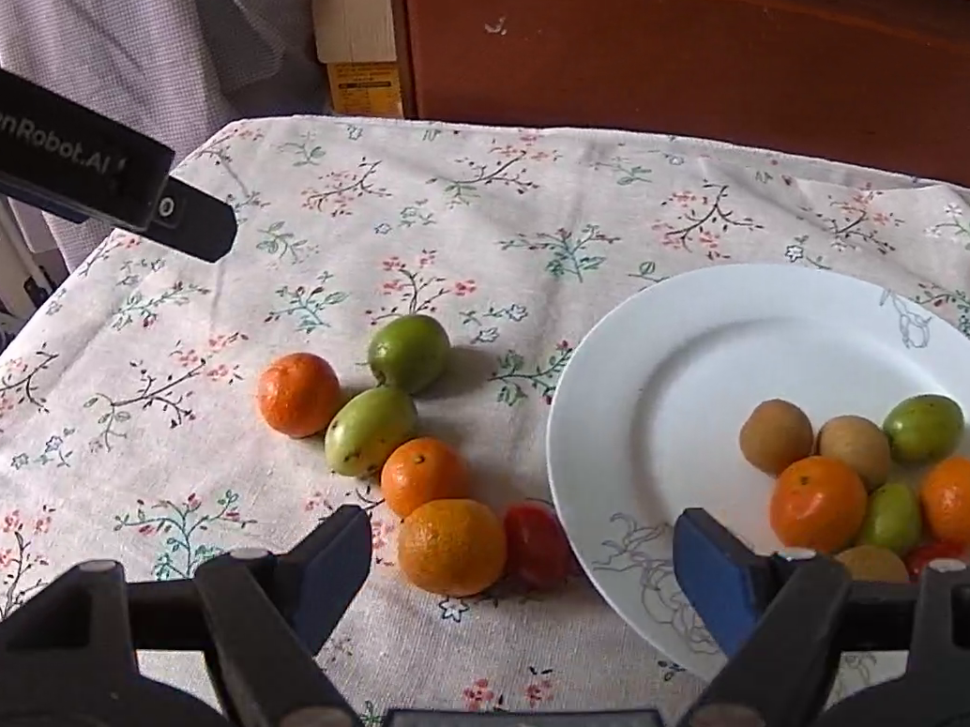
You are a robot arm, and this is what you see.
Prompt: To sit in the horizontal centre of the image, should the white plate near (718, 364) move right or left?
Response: left

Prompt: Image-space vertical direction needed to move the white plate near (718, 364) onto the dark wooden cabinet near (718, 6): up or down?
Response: up

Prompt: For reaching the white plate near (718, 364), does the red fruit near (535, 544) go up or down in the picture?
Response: up

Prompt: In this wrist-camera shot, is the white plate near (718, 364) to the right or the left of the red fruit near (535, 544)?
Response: right

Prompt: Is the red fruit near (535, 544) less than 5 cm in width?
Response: yep

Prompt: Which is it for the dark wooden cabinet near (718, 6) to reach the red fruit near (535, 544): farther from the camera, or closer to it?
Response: closer

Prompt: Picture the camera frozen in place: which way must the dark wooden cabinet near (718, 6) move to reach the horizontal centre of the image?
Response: left

